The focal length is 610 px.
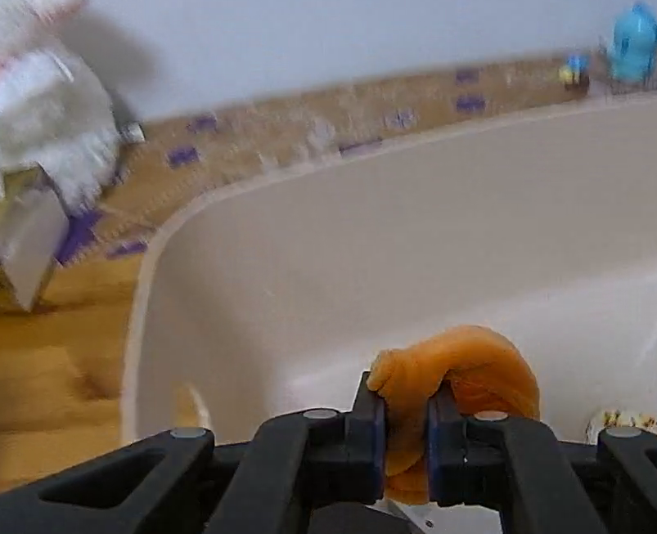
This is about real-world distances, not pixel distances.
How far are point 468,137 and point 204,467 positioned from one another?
8.05 inches

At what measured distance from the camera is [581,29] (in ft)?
1.821

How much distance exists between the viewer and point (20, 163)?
418 millimetres

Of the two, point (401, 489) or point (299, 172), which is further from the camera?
point (299, 172)

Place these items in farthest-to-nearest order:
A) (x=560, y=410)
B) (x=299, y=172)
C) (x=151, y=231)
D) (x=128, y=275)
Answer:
(x=151, y=231) > (x=128, y=275) > (x=560, y=410) > (x=299, y=172)

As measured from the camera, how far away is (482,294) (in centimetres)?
31.6

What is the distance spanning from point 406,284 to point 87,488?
9.13 inches

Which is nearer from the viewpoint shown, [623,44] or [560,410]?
[560,410]

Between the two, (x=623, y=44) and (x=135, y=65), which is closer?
(x=623, y=44)

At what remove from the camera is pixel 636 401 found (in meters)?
0.269

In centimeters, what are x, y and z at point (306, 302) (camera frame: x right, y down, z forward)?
(-1.1, 1.7, 29.5)

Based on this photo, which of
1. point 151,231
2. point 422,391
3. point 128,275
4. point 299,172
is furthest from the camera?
point 151,231

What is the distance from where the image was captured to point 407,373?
135 millimetres

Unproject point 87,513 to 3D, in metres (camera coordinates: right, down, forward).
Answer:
(-0.032, 0.032, 0.070)

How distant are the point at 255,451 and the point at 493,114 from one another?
1.495ft

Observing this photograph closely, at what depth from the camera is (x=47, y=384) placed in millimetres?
348

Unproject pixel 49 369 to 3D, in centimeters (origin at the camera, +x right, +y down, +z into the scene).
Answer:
(-17.9, 6.5, 35.7)

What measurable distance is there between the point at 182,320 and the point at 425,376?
5.20 inches

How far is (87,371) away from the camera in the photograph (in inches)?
13.86

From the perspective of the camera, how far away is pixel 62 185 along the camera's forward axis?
449 millimetres

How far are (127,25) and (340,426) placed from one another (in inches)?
19.85

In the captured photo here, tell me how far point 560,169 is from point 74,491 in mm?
258

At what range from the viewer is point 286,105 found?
0.556 m
